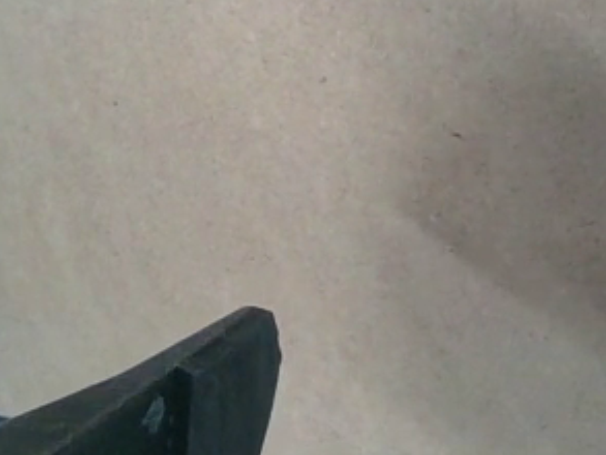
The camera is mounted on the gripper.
The surface at [129, 298] closer than the surface at [532, 162]? Return a boolean.
False

The surface at [174, 251] to the surface at [532, 162], how far? A rough figure will do.
0.11 meters.

Is the surface at [429, 123] in excess of 0.099 meters from the lens? Return a boolean.
True

From the viewpoint of this shot, is the surface at [145, 116] under 0.4 meters away? Return a boolean.
True

Could you estimate how far the surface at [160, 340] is from the camera? A rough figure will do.
0.26 meters.

